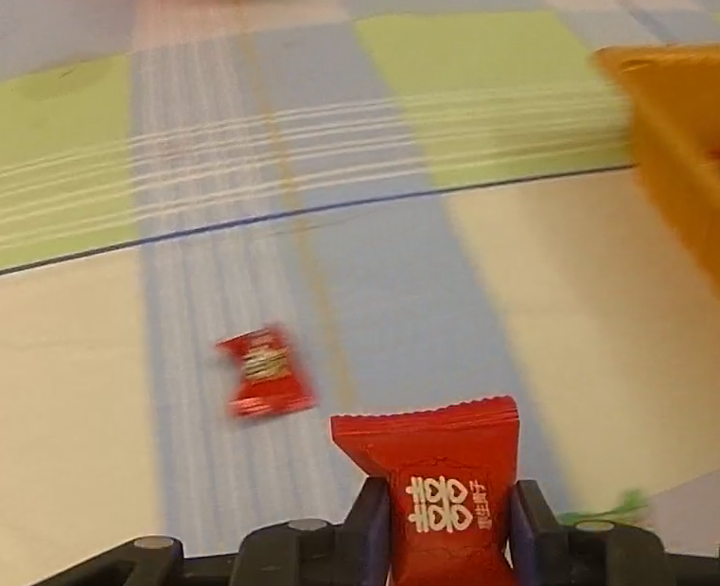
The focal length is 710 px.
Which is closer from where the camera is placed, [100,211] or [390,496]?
[390,496]

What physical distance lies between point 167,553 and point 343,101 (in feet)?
1.09

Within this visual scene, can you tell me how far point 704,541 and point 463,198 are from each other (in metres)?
0.20

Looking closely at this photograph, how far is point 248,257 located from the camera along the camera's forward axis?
31.6 cm

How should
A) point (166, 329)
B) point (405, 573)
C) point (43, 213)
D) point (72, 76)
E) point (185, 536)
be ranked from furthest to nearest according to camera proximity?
point (72, 76), point (43, 213), point (166, 329), point (185, 536), point (405, 573)

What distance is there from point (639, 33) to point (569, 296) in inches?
10.82

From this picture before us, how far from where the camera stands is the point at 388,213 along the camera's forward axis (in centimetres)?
33.6

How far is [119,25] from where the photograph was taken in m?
0.46

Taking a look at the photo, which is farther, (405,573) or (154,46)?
(154,46)

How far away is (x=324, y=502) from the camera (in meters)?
0.24

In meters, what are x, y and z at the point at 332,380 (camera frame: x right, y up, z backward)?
(-0.011, -0.034, -0.275)

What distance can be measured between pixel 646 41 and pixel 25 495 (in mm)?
476

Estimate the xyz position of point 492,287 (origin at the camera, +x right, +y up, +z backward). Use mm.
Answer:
(58, 3, -307)

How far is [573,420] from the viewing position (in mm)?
262

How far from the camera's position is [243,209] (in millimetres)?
336

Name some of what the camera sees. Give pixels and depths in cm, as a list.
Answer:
- red candy packet (446, 520): 12.8 cm
- small red candy (267, 374): 26.1 cm

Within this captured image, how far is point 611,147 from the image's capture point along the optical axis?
0.37m

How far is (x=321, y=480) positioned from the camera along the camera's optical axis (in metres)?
0.25
